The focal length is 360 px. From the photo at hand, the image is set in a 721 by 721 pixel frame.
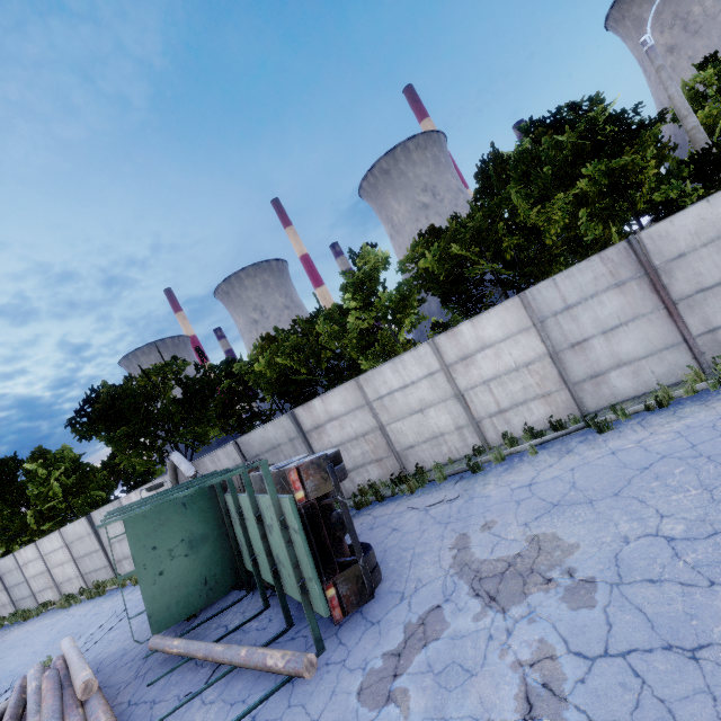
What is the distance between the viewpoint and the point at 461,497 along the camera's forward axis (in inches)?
349

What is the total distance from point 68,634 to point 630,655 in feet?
61.3

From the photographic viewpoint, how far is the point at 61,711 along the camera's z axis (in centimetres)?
688

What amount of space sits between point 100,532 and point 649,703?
23.1 m

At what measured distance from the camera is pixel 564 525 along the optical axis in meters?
6.12

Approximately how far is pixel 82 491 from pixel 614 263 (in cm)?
3133

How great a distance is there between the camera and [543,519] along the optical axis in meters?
6.54

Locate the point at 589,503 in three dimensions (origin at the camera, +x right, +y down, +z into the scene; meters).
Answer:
(4.04, 2.51, 6.35)

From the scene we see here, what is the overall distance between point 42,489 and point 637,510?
30.5m

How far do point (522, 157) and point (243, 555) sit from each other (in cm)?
1657

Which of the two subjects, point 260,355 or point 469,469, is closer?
point 469,469

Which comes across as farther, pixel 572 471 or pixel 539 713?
pixel 572 471

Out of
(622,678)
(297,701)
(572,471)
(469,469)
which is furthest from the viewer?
(469,469)

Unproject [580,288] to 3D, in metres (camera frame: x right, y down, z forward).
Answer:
(5.76, -1.87, 9.43)

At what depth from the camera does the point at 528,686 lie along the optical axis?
399cm

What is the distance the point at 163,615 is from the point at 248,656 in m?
4.39

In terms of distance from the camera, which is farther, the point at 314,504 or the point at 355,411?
the point at 355,411

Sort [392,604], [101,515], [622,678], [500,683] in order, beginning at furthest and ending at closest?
1. [101,515]
2. [392,604]
3. [500,683]
4. [622,678]

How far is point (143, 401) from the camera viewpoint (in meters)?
18.6

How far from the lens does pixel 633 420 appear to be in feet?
27.1

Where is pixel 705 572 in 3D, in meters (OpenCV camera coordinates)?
(4.03, 2.48, 4.21)

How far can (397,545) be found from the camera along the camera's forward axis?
8203 mm

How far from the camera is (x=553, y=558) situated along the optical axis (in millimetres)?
5562
